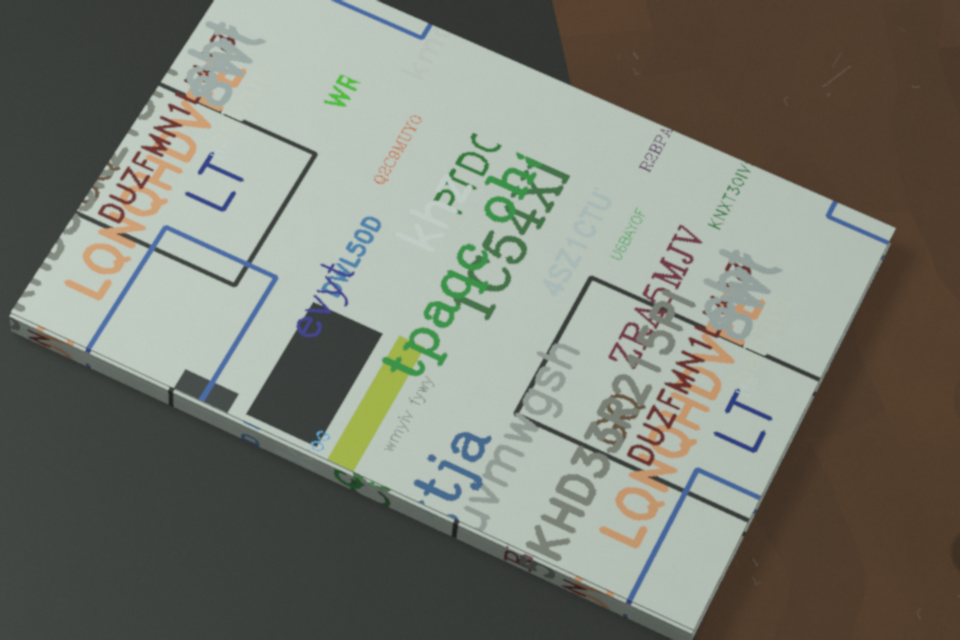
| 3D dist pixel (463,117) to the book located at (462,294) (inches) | 2.7 |
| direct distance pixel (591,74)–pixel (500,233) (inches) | 3.1 |
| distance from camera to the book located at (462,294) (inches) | 43.4 |
